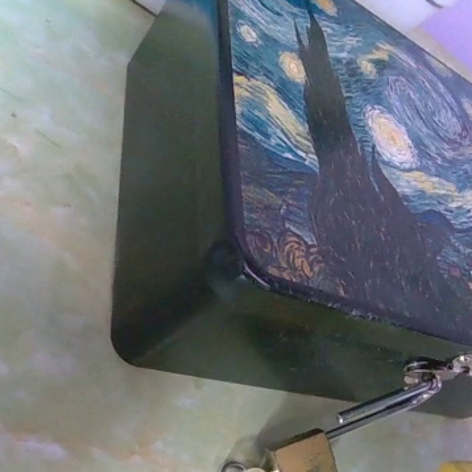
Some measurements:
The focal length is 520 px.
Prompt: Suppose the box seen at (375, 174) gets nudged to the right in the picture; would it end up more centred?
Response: no

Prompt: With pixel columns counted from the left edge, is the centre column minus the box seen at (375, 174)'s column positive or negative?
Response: negative

